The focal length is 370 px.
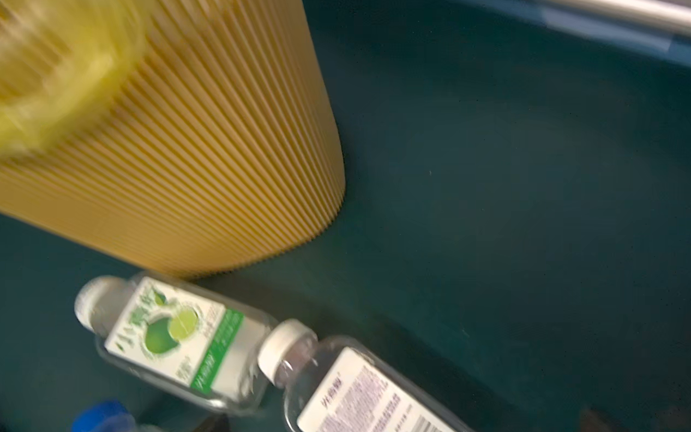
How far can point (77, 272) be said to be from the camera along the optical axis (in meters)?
0.387

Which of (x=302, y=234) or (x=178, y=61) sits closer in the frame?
(x=178, y=61)

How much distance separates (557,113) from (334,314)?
0.878 ft

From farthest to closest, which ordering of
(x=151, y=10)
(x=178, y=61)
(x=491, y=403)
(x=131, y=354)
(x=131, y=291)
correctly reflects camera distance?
(x=131, y=291) → (x=131, y=354) → (x=491, y=403) → (x=178, y=61) → (x=151, y=10)

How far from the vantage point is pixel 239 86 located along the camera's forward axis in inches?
7.54

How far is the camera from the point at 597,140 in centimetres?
30.3

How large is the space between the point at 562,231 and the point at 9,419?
472 mm

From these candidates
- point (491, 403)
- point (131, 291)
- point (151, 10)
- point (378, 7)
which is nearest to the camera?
point (151, 10)

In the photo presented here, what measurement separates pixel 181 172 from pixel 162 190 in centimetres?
1.9

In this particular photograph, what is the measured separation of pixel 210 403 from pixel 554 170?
31.7 cm

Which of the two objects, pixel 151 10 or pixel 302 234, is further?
pixel 302 234

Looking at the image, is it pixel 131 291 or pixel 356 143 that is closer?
pixel 131 291

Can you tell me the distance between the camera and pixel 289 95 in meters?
0.223

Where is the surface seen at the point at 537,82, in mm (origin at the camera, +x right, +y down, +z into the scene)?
(193, -126, 348)

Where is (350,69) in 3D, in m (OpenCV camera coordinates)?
(0.008, -0.156, 0.421)

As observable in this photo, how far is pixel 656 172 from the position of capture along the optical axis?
10.87 inches

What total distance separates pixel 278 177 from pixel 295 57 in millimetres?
71

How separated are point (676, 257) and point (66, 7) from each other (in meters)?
0.365

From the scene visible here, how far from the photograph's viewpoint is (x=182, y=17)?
0.504ft

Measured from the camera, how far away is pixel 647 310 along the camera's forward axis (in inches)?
9.27

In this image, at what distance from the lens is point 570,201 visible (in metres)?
0.286

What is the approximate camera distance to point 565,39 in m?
0.362

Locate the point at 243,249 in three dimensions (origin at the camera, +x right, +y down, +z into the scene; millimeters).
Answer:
(-80, 25, 311)
